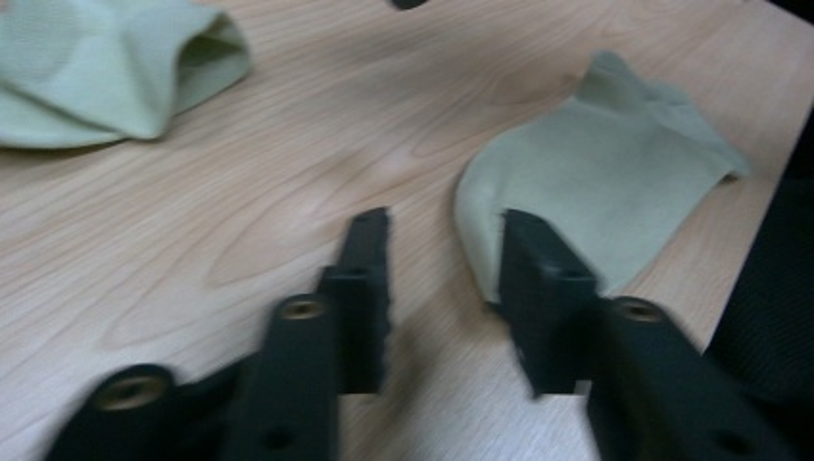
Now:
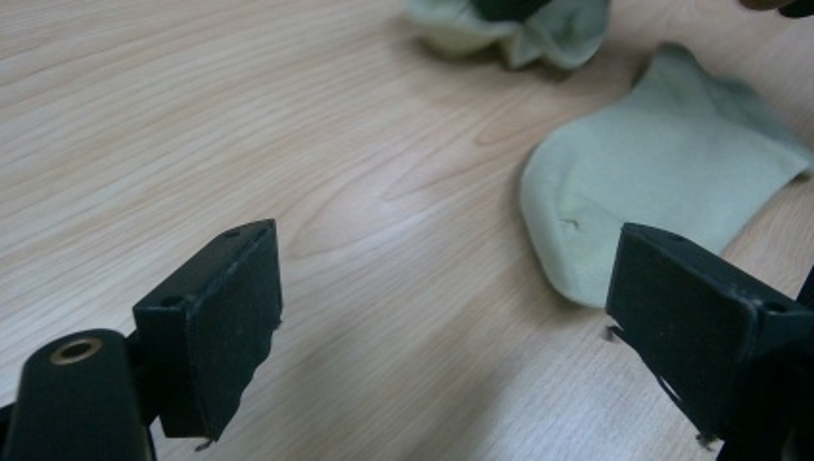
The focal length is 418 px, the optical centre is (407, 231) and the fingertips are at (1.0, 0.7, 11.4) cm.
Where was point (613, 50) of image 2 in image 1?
[549, 61]
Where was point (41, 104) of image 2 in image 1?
out of view
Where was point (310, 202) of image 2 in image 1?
[233, 224]
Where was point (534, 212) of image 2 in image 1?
[469, 225]
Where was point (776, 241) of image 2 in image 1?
[708, 242]
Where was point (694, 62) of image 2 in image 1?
[628, 69]
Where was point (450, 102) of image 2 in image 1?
[385, 114]
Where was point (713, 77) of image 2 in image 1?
[646, 84]
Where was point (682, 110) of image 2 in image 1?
[617, 116]
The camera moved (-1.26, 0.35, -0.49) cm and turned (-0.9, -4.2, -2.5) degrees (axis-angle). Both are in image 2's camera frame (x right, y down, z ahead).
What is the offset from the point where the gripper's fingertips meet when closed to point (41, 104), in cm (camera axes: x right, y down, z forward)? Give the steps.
Match in image 1: out of view, so can't triangulate
Estimated depth ≈ 14.5 cm
Right of the camera = (x − centre x) × depth ÷ focal length = (41 − 407) × 14.5 ÷ 418 = -12.7 cm
Down from the camera = (y − centre y) × depth ÷ focal length = (104 − 231) × 14.5 ÷ 418 = -4.4 cm
From the fingertips = (right, down, depth) − fingertips = (-12.7, -4.4, 14.5) − (1.0, 0.7, 11.4) = (-13.7, -5.1, 3.1) cm
Is that point where the fingertips would close? no
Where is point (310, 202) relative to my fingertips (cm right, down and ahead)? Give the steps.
Match in image 1: (233, 224)
Lens distortion: small
Without the rotation = (233, 224) rotated by (0.9, 4.2, 2.5) degrees = (268, 211)
Parallax in x = 268 − 310 = -42 px
Pixels from centre = 268 − 407 = -139 px
Depth = (focal length × move right − pixels from centre × move ahead) ÷ parallax = (418 × (-1.26) − (-139) × (-0.49)) ÷ (-42) = (-526.68 − 68.11) ÷ (-42) = -594.79 ÷ (-42) = 14.2 cm
Right of the camera = (x − centre x) × depth ÷ focal length = (310 − 407) × 14.2 ÷ 418 = -3.3 cm
Down from the camera = (y − centre y) × depth ÷ focal length = (202 − 231) × 14.2 ÷ 418 = -1.0 cm
From the fingertips = (right, down, depth) − fingertips = (-3.3, -1.0, 14.2) − (1.0, 0.7, 11.4) = (-4.3, -1.7, 2.8) cm
Is that point where the fingertips would close? no
